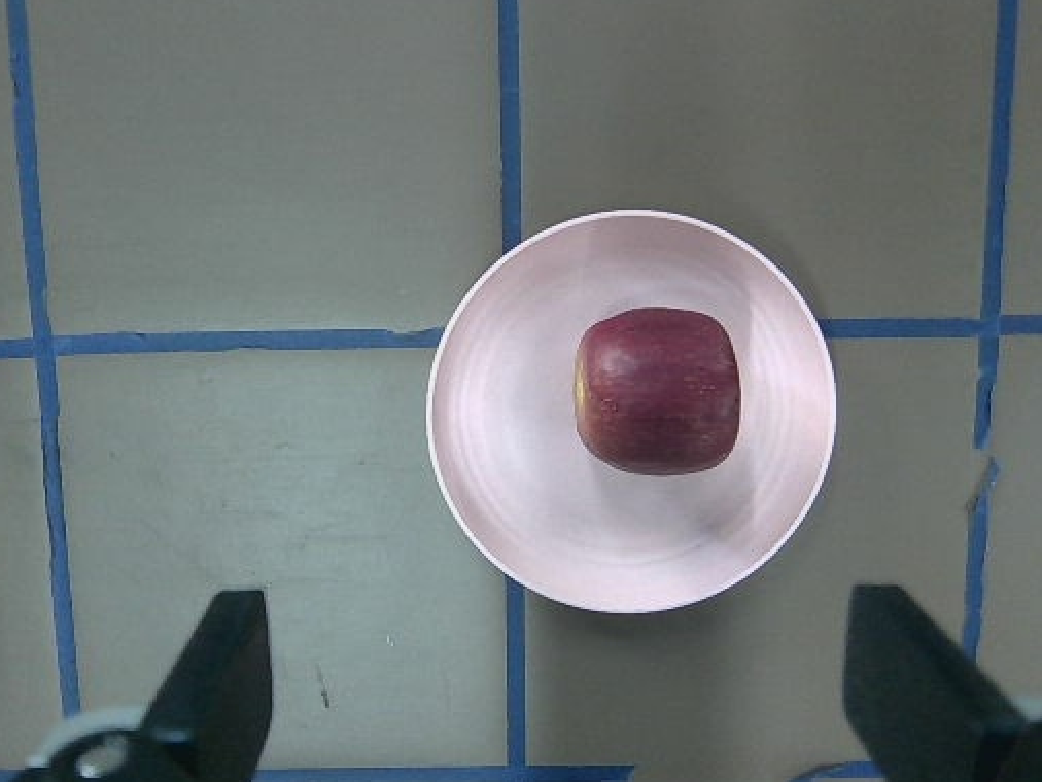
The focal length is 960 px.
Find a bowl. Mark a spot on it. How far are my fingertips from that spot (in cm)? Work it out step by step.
Where the fingertips would meet: pixel (555, 613), depth: about 15.9 cm
Bowl: pixel (604, 538), depth: about 49.5 cm
Forward = object depth - fingertip depth = 49.5 - 15.9 = 33.6 cm
Right of the fingertips: about 4.9 cm
Down from the fingertips: about 4.3 cm
Total distance = sqrt(forward^2 + right^2 + down^2) = sqrt(33.6^2 + 4.9^2 + 4.3^2) = 34.2 cm
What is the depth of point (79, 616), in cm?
51.3
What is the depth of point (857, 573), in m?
0.502
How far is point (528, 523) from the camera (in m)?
0.493
